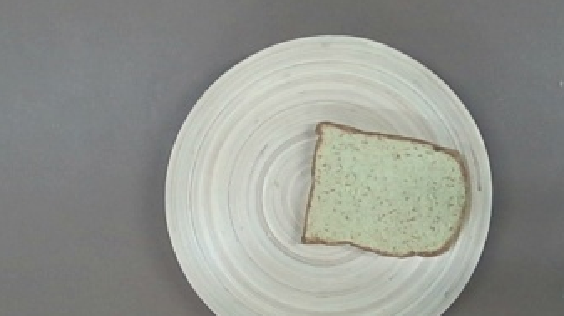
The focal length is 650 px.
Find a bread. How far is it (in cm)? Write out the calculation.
Location: (390, 194)
Endpoints: (311, 182), (467, 205)
Size in pixels = sqrt((467 - 311)^2 + (205 - 182)^2) = 158 px
Physical size ≈ 14.3 cm
Distance from the camera = focal length * physical size / size in pixels = 650 * 14.3 / 158 = 58.8 cm
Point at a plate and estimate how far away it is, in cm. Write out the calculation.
Location: (308, 301)
Endpoints: (166, 197), (491, 197)
Size in pixels = 491 - 166 = 325 px
Physical size ≈ 30.2 cm
Distance from the camera = focal length * physical size / size in pixels = 650 * 30.2 / 325 = 60.4 cm
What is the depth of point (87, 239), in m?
0.660
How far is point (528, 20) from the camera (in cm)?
62.0
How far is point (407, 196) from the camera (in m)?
0.595
